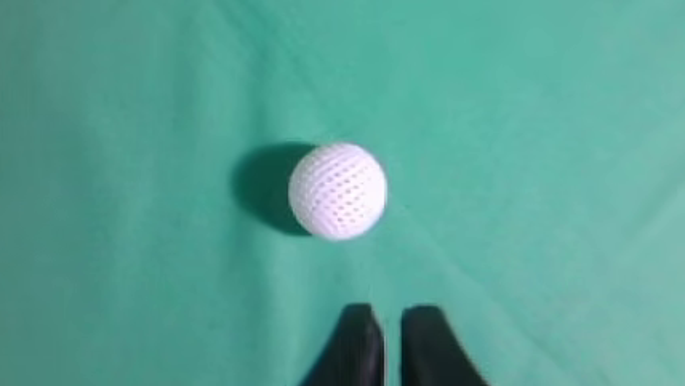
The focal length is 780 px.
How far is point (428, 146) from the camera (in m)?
0.37
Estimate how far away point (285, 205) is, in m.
0.36
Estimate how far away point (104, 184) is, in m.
0.36
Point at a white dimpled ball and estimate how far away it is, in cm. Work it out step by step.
Pixel: (336, 184)
Endpoints: (290, 191), (386, 191)
Span in pixels = 386 - 290 = 96 px
Actual span ≈ 4.1 cm
Distance = focal length · actual span / span in pixels = 780 · 4.1 / 96 = 33.3 cm
